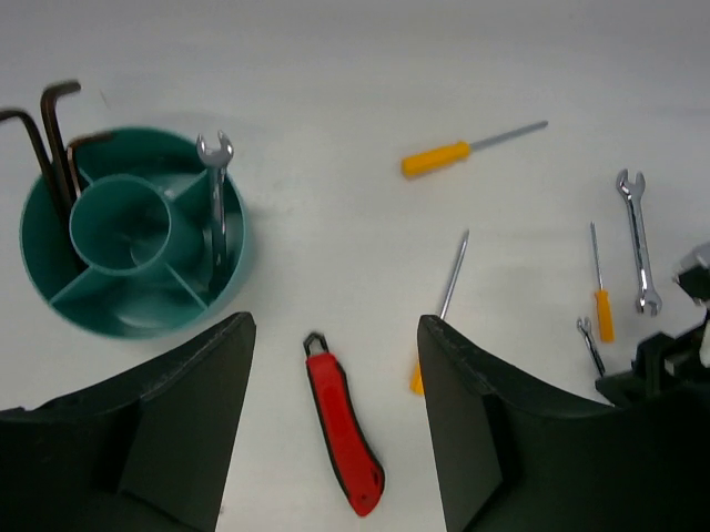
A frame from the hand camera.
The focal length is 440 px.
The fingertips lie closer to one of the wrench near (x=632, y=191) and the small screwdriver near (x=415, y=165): the small screwdriver.
